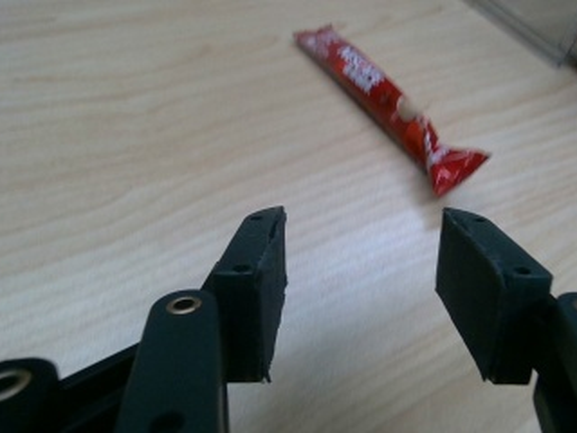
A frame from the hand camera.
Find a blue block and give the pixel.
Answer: not in view
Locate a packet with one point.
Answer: (388, 100)
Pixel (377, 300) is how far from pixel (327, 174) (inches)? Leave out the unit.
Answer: 2.5
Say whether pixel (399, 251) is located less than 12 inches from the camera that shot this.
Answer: yes
